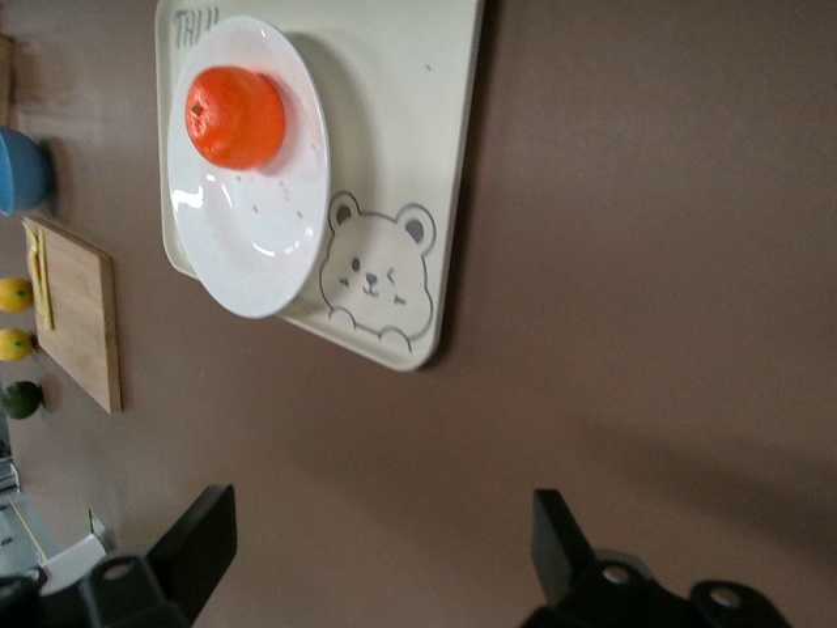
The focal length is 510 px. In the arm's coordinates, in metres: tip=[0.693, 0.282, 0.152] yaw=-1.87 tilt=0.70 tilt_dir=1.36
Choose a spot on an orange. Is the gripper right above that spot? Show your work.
Orange: pixel (236, 115)
Where the gripper would land: (577, 385)
Gap right in the image ≈ -0.233 m
Gap up in the image ≈ 0.167 m
Image right, in the arm's axes = (cos(yaw), sin(yaw)) = (cos(-1.87), sin(-1.87)) = (-0.295, -0.956)
Image up, in the arm's axes = (-sin(yaw), cos(yaw)) = (0.956, -0.295)
Move = gap right · image right + gap up · image up = -0.233 · (-0.295, -0.956) + 0.167 · (0.956, -0.295) = (0.228, 0.173) m
New position = tip + move = (0.693, 0.282) + (0.228, 0.173) = (0.921, 0.455) m
Length of the move = √(0.228² + 0.173²) = 0.286 m
Lined up (within 0.02 m)? 0.286 ≥ 0.02, so no
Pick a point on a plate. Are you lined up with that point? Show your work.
Plate: pixel (255, 255)
Where the gripper would land: (577, 385)
Gap right in the image ≈ -0.300 m
Gap up in the image ≈ 0.063 m
Image right, in the arm's axes = (cos(yaw), sin(yaw)) = (cos(-1.87), sin(-1.87)) = (-0.295, -0.956)
Image up, in the arm's axes = (-sin(yaw), cos(yaw)) = (0.956, -0.295)
Move = gap right · image right + gap up · image up = -0.300 · (-0.295, -0.956) + 0.063 · (0.956, -0.295) = (0.149, 0.268) m
New position = tip + move = (0.693, 0.282) + (0.149, 0.268) = (0.842, 0.550) m
Length of the move = √(0.149² + 0.268²) = 0.307 m
Lined up (within 0.02 m)? 0.307 ≥ 0.02, so no
